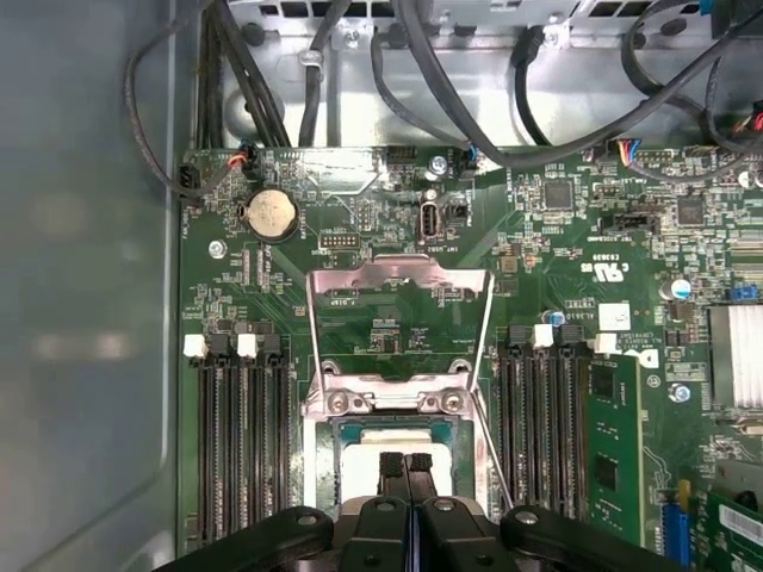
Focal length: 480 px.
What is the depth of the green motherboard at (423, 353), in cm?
19.8
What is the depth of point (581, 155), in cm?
20.5
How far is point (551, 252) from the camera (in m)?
0.20
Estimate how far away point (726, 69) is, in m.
0.21
